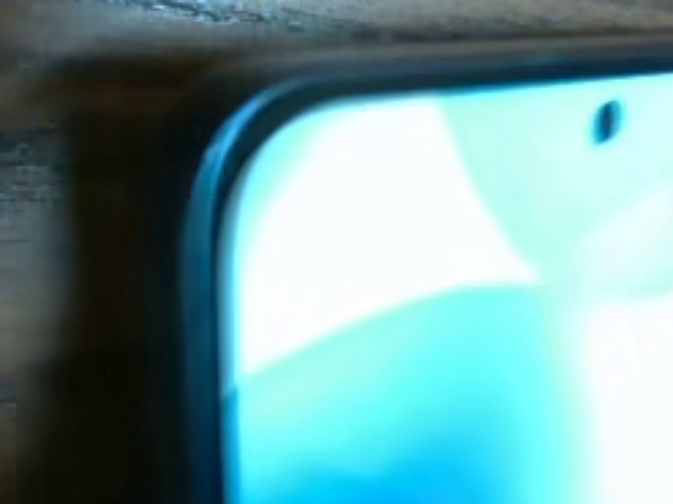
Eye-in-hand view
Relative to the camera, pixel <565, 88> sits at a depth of 8 cm.
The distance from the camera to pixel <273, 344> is 7 cm.
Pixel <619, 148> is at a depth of 8 cm.
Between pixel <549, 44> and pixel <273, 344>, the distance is 4 cm.
